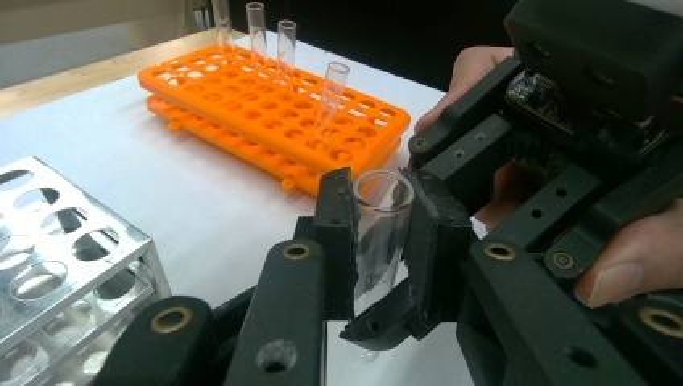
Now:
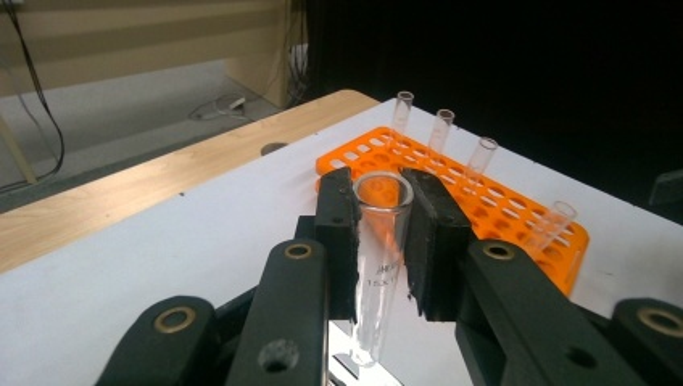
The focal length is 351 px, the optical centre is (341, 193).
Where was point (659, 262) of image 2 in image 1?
hidden
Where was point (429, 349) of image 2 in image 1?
[244, 232]
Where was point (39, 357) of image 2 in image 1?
out of view
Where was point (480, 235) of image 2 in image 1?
[298, 122]
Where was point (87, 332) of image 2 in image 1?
out of view
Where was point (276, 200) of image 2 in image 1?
[107, 122]
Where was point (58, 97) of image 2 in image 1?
out of view
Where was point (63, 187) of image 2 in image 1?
out of view
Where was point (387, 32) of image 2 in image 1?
out of view
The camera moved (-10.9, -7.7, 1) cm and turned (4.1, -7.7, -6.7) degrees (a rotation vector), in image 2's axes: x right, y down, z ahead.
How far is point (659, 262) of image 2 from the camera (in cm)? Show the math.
Same point in image 1: hidden, so can't triangulate
Depth by eye ≈ 36.6 cm
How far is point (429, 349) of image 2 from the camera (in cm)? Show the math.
Same point in image 1: (244, 232)
Lens distortion: small
With the camera's turn undone = (244, 232) rotated by (-4.1, 7.7, 6.7) degrees = (287, 247)
Parallax in x = 287 − 429 = -142 px
Pixels from centre = 287 − 341 = -54 px
Depth = (focal length × move right − pixels from centre × move ahead) ÷ parallax = (351 × (-10.9) − (-54) × 1) ÷ (-142) = (-3825.9 − (-54)) ÷ (-142) = -3771.9 ÷ (-142) = 26.6 cm
